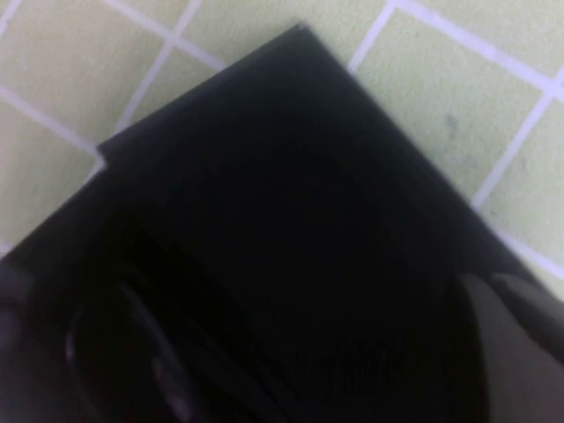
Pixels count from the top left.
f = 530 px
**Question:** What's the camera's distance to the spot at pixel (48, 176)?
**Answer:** Somewhere near 161 mm.

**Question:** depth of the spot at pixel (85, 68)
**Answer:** 159 mm.

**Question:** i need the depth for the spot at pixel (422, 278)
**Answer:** Estimated at 137 mm.

